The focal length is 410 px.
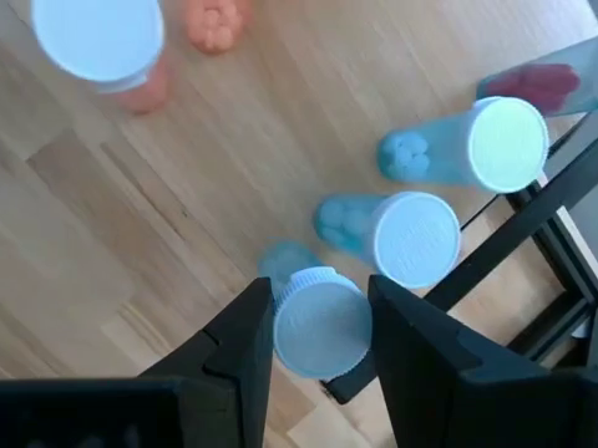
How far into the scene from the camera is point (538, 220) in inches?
6.02

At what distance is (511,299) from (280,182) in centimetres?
30.0

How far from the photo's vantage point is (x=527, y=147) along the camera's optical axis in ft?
0.375

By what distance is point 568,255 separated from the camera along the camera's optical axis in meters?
0.368

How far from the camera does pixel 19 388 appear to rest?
0.111ft

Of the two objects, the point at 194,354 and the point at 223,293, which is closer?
the point at 194,354

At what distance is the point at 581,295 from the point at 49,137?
0.456 meters

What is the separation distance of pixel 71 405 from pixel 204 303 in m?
0.280

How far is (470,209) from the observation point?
0.599 feet

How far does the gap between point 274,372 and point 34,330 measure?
0.181 meters

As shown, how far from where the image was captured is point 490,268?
0.149m

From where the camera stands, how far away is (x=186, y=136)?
149 mm

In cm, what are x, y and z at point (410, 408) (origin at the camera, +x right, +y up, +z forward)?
(2.1, -3.5, 7.6)

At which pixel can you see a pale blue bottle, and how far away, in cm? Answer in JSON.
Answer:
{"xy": [313, 320], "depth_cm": 9.6}

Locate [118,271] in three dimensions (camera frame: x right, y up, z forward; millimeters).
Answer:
(-131, -35, 288)

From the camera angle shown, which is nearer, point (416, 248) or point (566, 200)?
point (416, 248)

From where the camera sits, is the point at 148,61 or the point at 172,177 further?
the point at 172,177

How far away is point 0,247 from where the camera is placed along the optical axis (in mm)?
266
